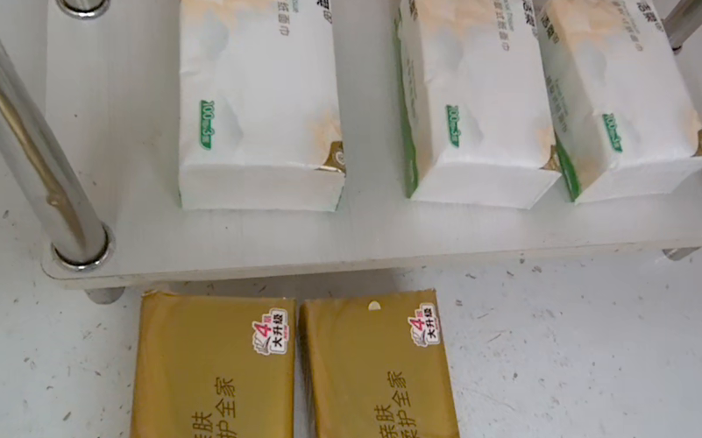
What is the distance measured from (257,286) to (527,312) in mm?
207

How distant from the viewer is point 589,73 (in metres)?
0.394

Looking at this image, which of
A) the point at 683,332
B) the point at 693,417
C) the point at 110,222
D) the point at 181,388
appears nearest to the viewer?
the point at 181,388

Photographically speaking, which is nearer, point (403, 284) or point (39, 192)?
point (39, 192)

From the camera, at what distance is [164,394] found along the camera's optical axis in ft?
1.008

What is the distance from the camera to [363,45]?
43.4 centimetres

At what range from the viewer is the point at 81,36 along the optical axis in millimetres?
395

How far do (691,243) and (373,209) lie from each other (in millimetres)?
253

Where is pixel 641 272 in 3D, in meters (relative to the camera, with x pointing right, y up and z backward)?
(0.253, -0.044, -0.482)

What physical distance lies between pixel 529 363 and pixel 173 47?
324 mm

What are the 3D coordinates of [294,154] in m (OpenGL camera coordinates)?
(-0.028, 0.031, -0.324)

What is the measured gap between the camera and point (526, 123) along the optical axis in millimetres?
364

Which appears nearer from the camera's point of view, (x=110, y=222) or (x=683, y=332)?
(x=110, y=222)

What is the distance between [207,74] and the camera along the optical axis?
13.08 inches

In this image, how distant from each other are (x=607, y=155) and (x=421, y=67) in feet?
0.434

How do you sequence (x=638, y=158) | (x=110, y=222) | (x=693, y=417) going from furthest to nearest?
1. (x=693, y=417)
2. (x=638, y=158)
3. (x=110, y=222)

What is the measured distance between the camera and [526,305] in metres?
0.447

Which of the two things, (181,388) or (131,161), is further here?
(131,161)

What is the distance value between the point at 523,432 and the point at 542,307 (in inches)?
3.76

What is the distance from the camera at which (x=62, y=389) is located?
1.208 ft

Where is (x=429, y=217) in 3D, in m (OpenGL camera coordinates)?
(0.054, -0.001, -0.387)

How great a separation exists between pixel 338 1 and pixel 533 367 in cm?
29.2

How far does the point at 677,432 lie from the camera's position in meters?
0.427
